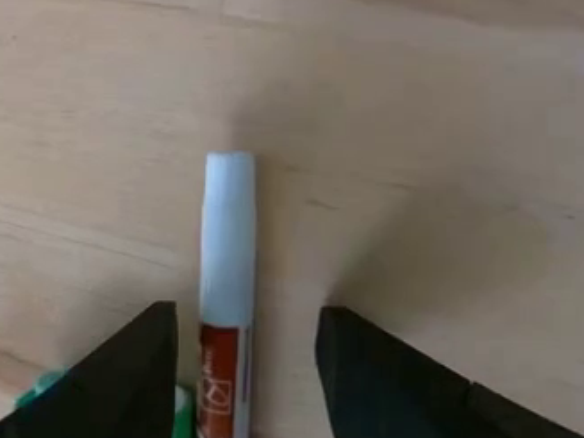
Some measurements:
range to the red marker at (x=225, y=353): 10 cm
pixel (x=354, y=15) depth (from camera): 9 cm
depth to pixel (x=413, y=101): 9 cm
the red marker at (x=225, y=353) / pixel (x=413, y=101) distance: 5 cm
distance camera to pixel (x=377, y=313): 10 cm
pixel (x=199, y=183) depth value: 10 cm
sensor-to-pixel (x=377, y=163) distance: 10 cm
